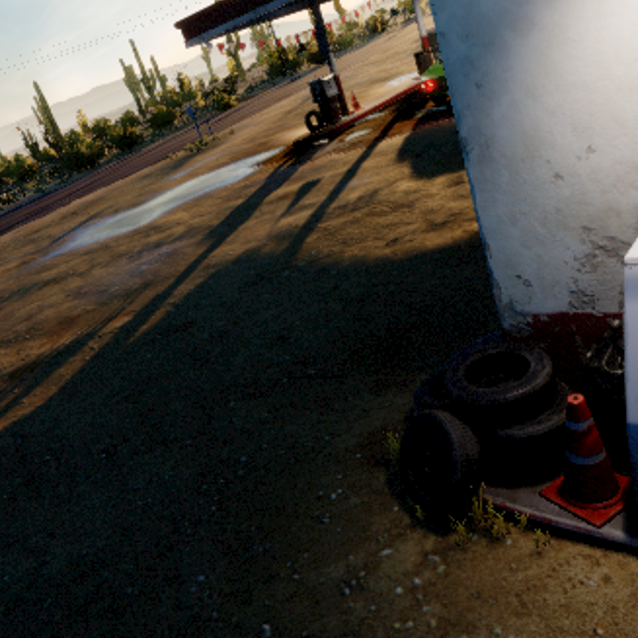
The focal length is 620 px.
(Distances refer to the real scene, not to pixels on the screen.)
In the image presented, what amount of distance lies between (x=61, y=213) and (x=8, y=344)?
13952 millimetres

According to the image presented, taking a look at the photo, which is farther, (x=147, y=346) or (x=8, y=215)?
(x=8, y=215)

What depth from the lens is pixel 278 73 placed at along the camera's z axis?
181 ft

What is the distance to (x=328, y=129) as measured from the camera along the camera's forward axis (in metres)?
20.6

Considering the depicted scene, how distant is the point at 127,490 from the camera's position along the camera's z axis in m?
5.85

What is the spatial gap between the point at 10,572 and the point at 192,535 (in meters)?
1.77

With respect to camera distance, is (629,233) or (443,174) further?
(443,174)

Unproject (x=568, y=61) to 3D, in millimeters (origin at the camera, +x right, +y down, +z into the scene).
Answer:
(1326, -1386, 3507)

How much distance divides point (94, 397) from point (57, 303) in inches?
217

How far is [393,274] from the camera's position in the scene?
8413mm

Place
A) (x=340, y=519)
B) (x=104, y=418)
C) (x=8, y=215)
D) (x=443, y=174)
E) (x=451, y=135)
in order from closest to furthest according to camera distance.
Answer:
(x=340, y=519) → (x=104, y=418) → (x=443, y=174) → (x=451, y=135) → (x=8, y=215)

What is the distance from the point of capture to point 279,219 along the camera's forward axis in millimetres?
12873

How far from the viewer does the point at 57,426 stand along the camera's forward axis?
24.8ft

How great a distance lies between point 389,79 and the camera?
2980 cm

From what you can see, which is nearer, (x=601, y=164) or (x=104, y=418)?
(x=601, y=164)

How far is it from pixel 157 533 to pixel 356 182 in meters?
9.92

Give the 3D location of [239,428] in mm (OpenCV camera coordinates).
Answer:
(-822, 1093, 6159)

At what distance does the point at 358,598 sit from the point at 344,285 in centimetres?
523

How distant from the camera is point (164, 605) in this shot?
4.38m

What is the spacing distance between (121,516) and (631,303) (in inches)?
174

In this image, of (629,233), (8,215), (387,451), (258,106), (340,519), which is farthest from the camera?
(258,106)

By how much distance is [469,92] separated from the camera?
12.8ft

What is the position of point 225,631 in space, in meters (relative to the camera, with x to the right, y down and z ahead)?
(-0.63, 2.05, 4.02)
